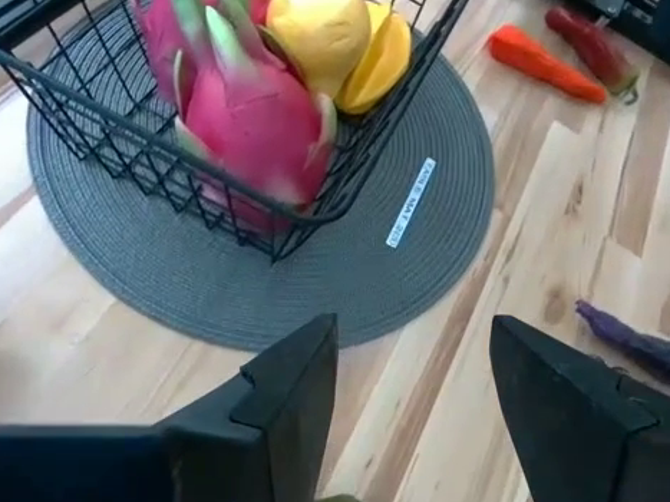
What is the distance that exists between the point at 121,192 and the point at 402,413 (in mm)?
249

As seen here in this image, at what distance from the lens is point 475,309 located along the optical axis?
0.358m

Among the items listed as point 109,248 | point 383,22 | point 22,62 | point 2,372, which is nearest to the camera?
point 22,62

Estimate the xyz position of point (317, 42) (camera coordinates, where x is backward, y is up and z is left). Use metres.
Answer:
(-0.307, 0.136, 0.010)

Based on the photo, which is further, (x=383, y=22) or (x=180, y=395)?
(x=383, y=22)

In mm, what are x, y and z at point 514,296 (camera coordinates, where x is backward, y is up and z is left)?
(-369, -37, -147)

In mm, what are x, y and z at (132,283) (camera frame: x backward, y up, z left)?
(-318, -21, 132)

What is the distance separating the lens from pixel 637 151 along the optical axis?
0.465 metres

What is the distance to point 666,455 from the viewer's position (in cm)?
4.9

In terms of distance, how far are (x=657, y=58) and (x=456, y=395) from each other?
1.668 feet

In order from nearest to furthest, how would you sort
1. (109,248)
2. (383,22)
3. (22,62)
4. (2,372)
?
(22,62)
(2,372)
(109,248)
(383,22)

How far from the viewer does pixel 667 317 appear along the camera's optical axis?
0.388 metres

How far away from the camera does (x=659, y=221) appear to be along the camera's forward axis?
0.432m

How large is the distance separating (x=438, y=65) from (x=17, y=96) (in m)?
0.350

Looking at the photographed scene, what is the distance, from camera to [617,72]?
0.475 meters

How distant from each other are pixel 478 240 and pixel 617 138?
0.228 m

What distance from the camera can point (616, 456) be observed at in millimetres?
57

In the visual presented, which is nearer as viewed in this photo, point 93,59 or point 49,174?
point 49,174

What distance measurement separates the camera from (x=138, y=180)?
347mm

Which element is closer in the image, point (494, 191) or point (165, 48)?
point (165, 48)

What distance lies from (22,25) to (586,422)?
1.475 feet

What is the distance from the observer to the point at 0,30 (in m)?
0.361

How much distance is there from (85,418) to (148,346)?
5.1 cm
